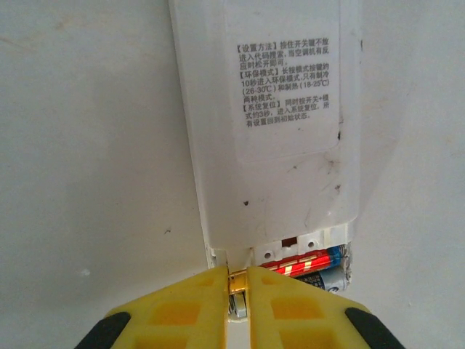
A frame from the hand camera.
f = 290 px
Would you be wrong to say the dark battery at (327, 278) is in neither the centre nor the left of the picture?
Options: yes | no
Answer: no
Zoomed in at the top of this image and scrolling down, which of the red battery at (301, 262) or the face-down remote at (276, 146) comes into view first?
Options: the red battery | the face-down remote
Answer: the face-down remote
